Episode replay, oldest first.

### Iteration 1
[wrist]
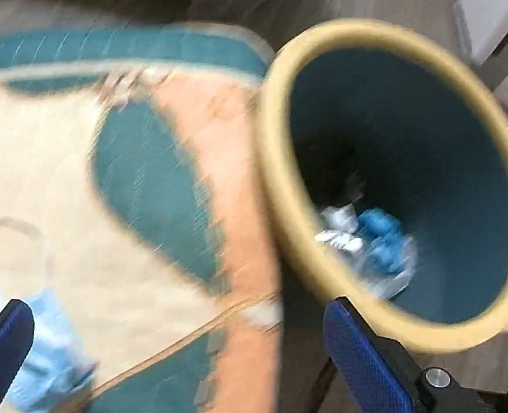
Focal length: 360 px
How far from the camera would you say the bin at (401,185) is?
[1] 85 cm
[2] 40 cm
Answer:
[2] 40 cm
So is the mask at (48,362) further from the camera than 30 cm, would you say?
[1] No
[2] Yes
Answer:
[1] No
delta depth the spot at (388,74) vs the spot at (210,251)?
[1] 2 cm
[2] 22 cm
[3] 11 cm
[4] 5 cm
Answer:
[3] 11 cm
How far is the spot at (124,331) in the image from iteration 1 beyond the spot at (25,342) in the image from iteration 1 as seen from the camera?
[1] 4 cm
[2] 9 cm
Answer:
[2] 9 cm
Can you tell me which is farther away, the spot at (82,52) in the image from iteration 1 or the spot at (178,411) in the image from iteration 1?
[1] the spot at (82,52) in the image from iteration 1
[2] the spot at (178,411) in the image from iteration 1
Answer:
[1] the spot at (82,52) in the image from iteration 1

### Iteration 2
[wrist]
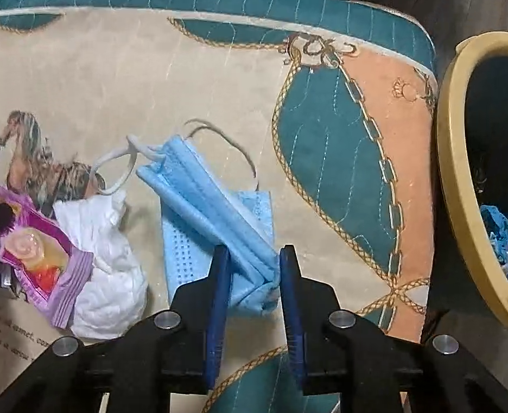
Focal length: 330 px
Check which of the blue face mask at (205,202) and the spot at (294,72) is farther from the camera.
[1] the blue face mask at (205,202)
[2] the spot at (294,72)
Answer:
[2] the spot at (294,72)
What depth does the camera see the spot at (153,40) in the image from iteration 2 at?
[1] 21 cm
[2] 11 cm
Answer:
[1] 21 cm

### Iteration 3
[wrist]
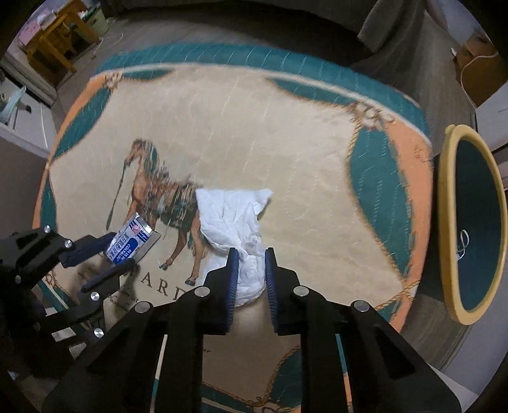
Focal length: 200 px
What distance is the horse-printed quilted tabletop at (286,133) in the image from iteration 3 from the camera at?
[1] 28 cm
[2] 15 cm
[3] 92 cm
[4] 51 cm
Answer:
[2] 15 cm
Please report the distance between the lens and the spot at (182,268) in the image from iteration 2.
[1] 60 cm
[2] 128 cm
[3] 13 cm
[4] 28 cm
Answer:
[3] 13 cm
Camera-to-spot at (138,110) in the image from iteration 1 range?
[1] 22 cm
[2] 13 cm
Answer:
[1] 22 cm
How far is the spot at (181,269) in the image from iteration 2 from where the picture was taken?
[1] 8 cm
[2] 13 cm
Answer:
[2] 13 cm
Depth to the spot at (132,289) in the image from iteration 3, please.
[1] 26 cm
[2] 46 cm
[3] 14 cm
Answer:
[3] 14 cm
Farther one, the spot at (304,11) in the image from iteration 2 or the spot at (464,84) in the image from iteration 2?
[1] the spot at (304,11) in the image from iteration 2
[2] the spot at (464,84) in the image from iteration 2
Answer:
[1] the spot at (304,11) in the image from iteration 2
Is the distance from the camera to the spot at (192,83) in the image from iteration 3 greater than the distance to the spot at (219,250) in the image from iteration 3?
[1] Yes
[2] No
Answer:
[1] Yes
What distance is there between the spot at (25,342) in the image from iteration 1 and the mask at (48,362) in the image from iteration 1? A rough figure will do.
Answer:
6 cm
